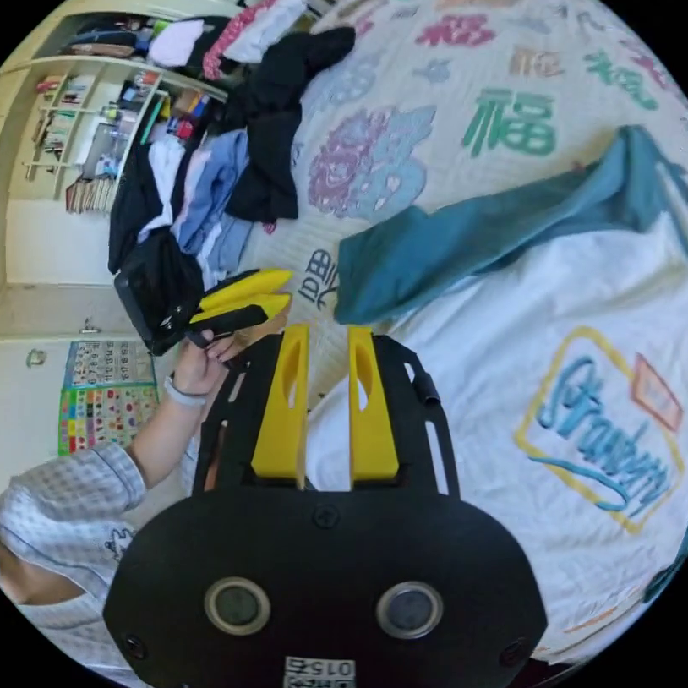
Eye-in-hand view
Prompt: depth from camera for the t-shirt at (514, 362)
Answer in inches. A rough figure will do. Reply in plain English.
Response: Seen from the camera, the t-shirt at (514, 362) lies at a depth of 7 inches.

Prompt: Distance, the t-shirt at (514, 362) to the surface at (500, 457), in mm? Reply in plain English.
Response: In the real scene, the t-shirt at (514, 362) and the surface at (500, 457) are separated by 93 millimetres, point to point.

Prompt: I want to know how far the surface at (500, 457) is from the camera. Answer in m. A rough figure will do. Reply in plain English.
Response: The distance between the lens and the surface at (500, 457) is 0.19 metres.

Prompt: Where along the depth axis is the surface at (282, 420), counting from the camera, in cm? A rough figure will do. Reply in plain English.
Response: The camera is separated from the surface at (282, 420) by 7 centimetres.

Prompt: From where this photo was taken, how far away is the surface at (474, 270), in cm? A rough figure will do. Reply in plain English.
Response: From where the picture was taken, the surface at (474, 270) is about 18 centimetres away.

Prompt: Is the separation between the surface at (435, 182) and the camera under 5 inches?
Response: No.

